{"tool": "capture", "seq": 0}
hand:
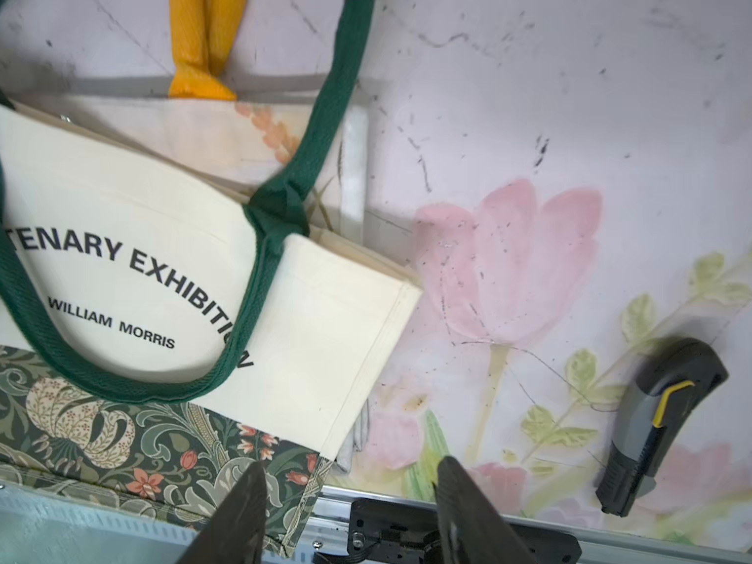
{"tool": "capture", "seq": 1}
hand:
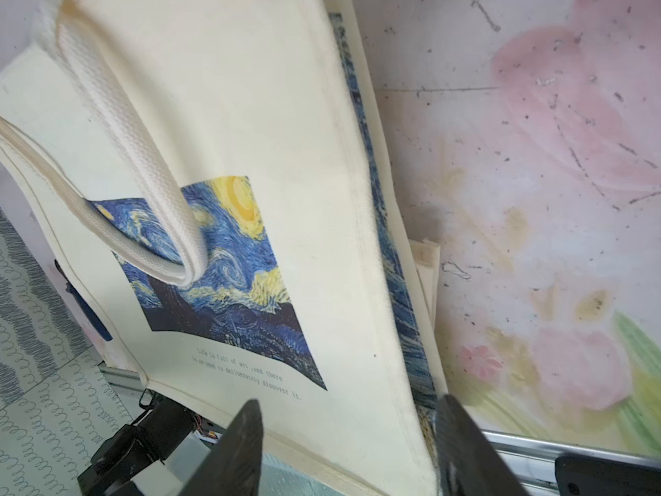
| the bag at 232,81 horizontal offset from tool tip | left: 4.9 cm |
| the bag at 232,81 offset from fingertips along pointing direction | 9.1 cm |
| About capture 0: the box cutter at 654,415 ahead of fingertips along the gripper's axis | 9.0 cm |
